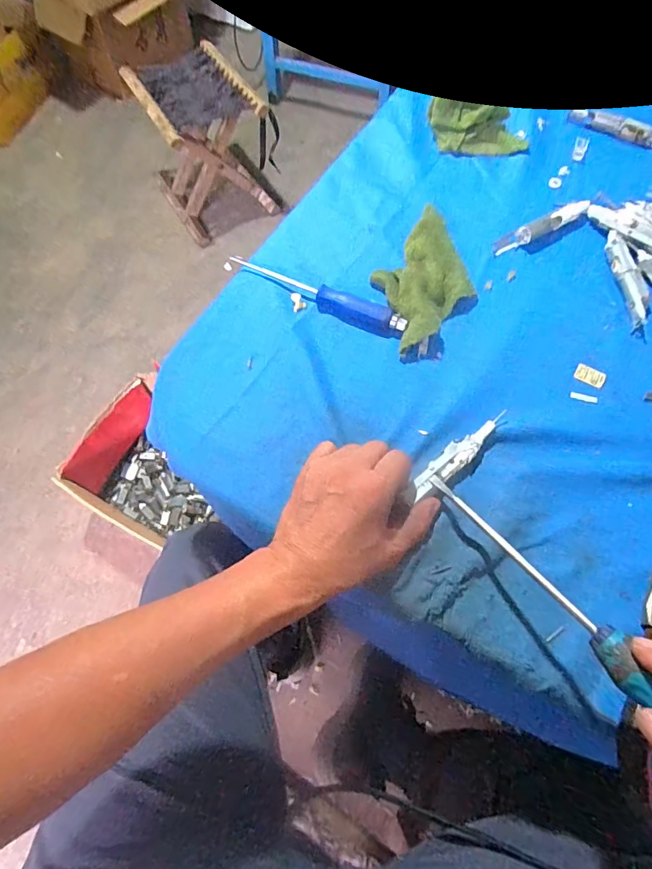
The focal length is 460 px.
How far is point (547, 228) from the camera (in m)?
0.48
